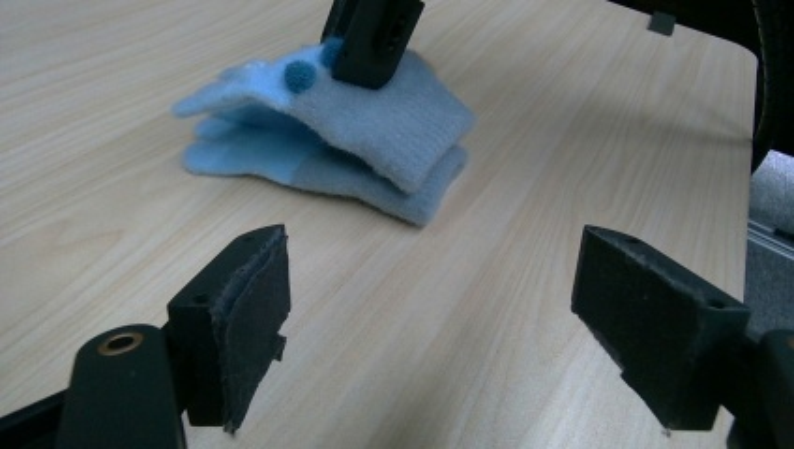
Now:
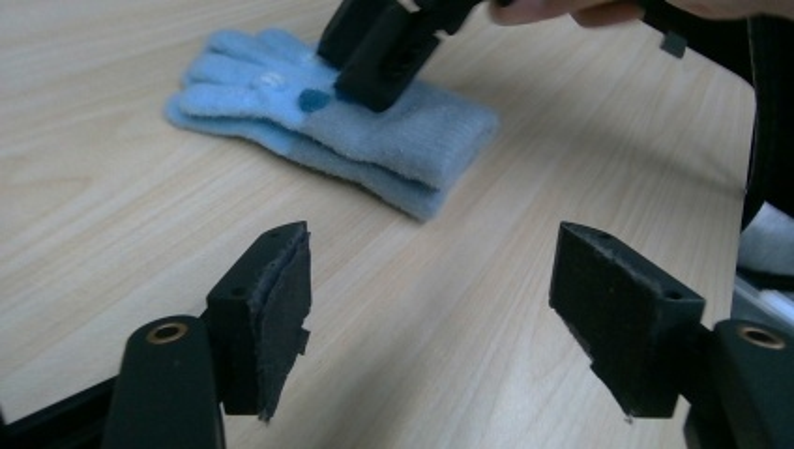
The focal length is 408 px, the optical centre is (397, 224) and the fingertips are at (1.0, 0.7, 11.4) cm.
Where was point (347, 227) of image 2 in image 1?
[351, 243]
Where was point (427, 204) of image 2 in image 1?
[422, 209]
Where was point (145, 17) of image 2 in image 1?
[157, 85]
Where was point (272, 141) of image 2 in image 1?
[276, 171]
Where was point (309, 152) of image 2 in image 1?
[309, 175]
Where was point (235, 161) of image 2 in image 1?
[245, 198]
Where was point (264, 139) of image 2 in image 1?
[269, 171]
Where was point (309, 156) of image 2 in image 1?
[310, 180]
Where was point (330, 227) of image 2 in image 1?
[335, 245]
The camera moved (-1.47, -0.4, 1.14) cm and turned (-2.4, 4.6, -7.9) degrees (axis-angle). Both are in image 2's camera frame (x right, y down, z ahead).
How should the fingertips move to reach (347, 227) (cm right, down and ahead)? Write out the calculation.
Match in image 1: (351, 243)
Lens distortion: small
Without the rotation = (351, 243) rotated by (2.4, -4.6, 7.9) degrees = (317, 217)
Parallax in x = 317 - 347 = -30 px
Pixels from centre = 317 - 397 = -80 px
Depth = (focal length * move right - pixels from centre * move ahead) / parallax = (408 * (-1.47) - (-80) * 1.14) / (-30) = (-599.76 - (-91.2)) / (-30) = -508.56 / (-30) = 17.0 cm
Right of the camera = (x - centre x) * depth / focal length = (347 - 397) * 17.0 / 408 = -2.1 cm
Down from the camera = (y - centre y) * depth / focal length = (227 - 224) * 17.0 / 408 = 0.1 cm
From the fingertips = (right, down, depth) - fingertips = (-2.1, 0.1, 17.0) - (1.0, 0.7, 11.4) = (-3.1, -0.6, 5.6) cm
Between the fingers? no
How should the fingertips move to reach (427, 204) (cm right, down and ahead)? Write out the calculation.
Match in image 1: (422, 209)
Lens distortion: small
Without the rotation = (422, 209) rotated by (2.4, -4.6, 7.9) degrees = (392, 193)
Parallax in x = 392 - 427 = -35 px
Pixels from centre = 392 - 397 = -5 px
Depth = (focal length * move right - pixels from centre * move ahead) / parallax = (408 * (-1.47) - (-5) * 1.14) / (-35) = (-599.76 - (-5.7)) / (-35) = -594.06 / (-35) = 17.0 cm
Right of the camera = (x - centre x) * depth / focal length = (427 - 397) * 17.0 / 408 = 1.2 cm
Down from the camera = (y - centre y) * depth / focal length = (204 - 224) * 17.0 / 408 = -0.8 cm
From the fingertips = (right, down, depth) - fingertips = (1.2, -0.8, 17.0) - (1.0, 0.7, 11.4) = (0.2, -1.5, 5.6) cm
Between the fingers? no
